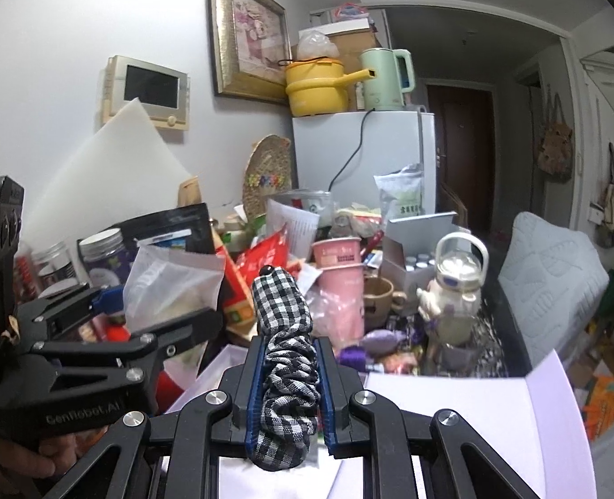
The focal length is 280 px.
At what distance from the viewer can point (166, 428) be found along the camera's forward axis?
61 millimetres

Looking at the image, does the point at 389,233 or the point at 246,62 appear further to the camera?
the point at 246,62

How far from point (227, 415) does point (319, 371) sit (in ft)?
0.129

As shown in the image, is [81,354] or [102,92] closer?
[81,354]

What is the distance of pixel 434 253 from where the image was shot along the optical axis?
59.4cm

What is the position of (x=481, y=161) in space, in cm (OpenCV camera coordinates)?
(230.6, -119.6, 298.3)

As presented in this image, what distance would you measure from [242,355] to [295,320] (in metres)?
0.322

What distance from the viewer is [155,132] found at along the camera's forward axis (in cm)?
47.9

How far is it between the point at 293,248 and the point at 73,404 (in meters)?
0.488

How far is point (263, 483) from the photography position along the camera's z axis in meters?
0.228

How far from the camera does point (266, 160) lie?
643mm

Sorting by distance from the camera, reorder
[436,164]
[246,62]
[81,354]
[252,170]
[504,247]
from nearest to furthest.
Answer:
[81,354] → [252,170] → [246,62] → [436,164] → [504,247]

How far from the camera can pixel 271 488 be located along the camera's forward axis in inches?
8.74

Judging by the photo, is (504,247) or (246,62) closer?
(246,62)

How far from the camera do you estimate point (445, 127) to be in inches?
120.88

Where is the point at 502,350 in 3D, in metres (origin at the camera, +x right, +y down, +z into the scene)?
(0.370, 0.177, 0.396)

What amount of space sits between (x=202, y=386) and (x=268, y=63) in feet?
3.268

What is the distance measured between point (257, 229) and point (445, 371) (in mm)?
502

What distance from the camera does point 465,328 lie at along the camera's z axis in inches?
15.65

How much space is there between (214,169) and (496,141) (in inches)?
140.58

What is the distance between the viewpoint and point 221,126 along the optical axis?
71.4 cm

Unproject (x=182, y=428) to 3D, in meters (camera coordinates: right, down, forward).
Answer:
(-0.033, 0.047, 0.057)

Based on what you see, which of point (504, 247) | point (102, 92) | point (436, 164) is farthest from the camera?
point (504, 247)
